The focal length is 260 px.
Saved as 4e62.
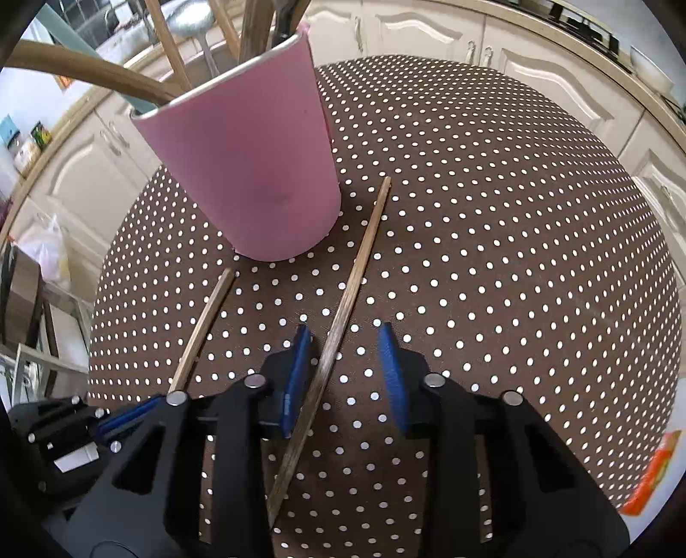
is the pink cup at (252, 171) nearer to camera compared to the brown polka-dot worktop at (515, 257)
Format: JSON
{"estimate": true}
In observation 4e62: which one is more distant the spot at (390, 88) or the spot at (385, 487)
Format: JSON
{"estimate": "spot at (390, 88)"}
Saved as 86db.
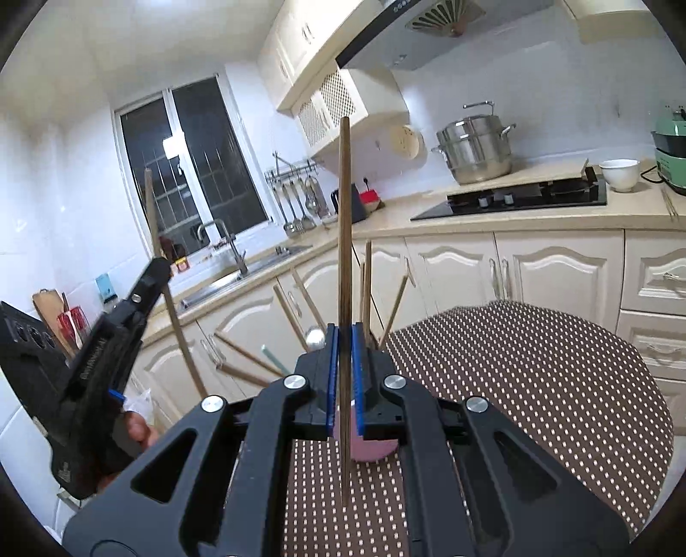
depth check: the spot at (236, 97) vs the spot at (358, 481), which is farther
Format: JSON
{"estimate": "spot at (236, 97)"}
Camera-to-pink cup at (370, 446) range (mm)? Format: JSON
{"estimate_mm": 244}
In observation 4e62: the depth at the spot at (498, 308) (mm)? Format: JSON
{"estimate_mm": 132}
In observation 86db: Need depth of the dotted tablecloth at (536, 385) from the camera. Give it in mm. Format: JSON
{"estimate_mm": 242}
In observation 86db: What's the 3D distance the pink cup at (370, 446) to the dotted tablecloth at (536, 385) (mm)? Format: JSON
{"estimate_mm": 217}
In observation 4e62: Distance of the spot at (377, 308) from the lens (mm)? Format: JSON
{"estimate_mm": 141}
